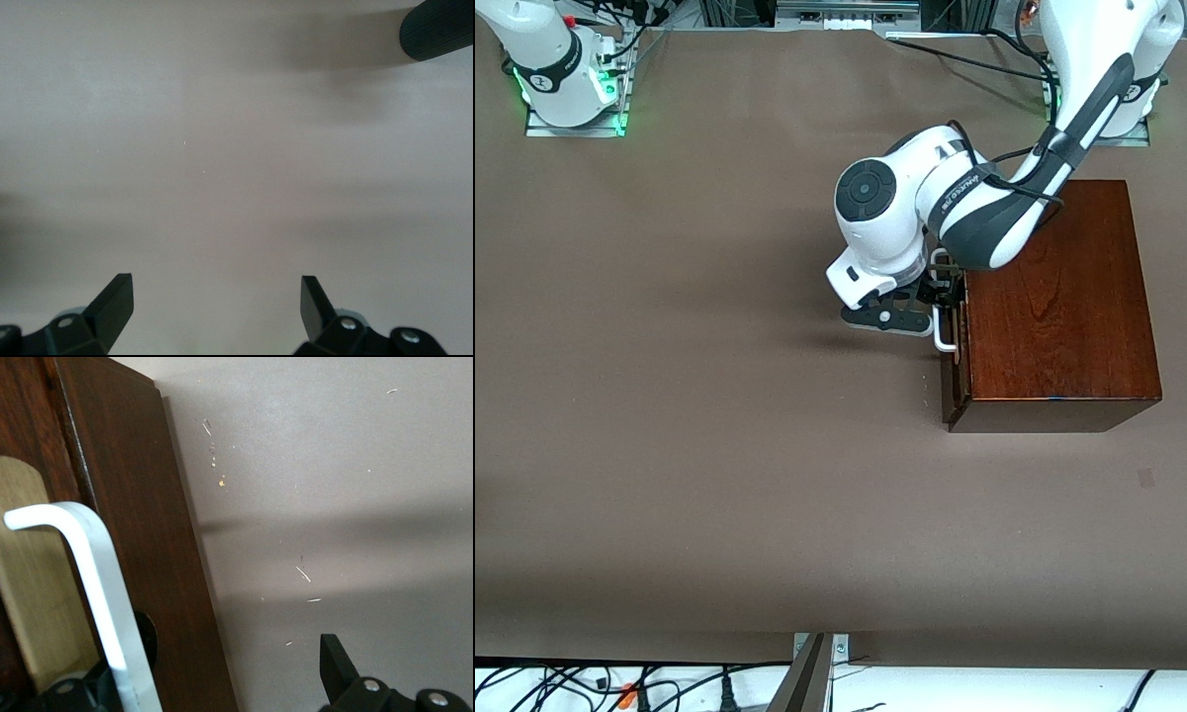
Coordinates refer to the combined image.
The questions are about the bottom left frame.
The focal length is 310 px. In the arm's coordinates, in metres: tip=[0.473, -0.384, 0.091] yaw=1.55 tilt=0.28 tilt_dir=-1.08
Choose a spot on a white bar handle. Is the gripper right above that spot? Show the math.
White bar handle: pixel (98, 571)
Spot straight below the gripper: (266, 574)
Error right in the picture: about -0.032 m
Error up in the picture: about 0.057 m
Picture right, in the arm's axes = (cos(yaw), sin(yaw)) = (cos(1.55), sin(1.55)) = (0.021, 1.000)
Picture up, in the arm's axes = (-sin(yaw), cos(yaw)) = (-1.000, 0.021)
Move = error right * picture right + error up * picture up = -0.032 * (0.021, 1.000) + 0.057 * (-1.000, 0.021) = (-0.058, -0.031) m
Target = tip + move = (0.473, -0.384) + (-0.058, -0.031) = (0.415, -0.415) m
Distance to move = sqrt((-0.058)^2 + (-0.031)^2) = 0.066 m
Lined up (within 0.02 m)? 0.066 >= 0.02, so no
